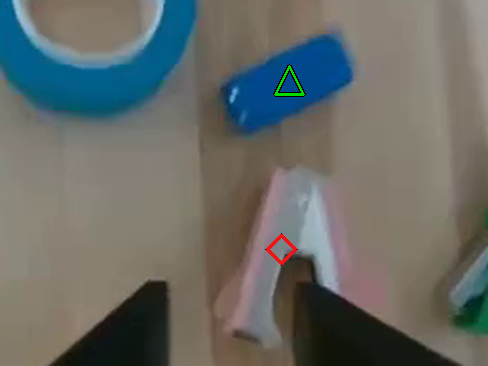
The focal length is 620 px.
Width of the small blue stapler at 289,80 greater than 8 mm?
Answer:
yes
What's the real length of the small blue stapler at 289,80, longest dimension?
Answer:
41 mm
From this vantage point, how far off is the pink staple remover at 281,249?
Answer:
186 mm
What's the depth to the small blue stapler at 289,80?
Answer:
183 mm
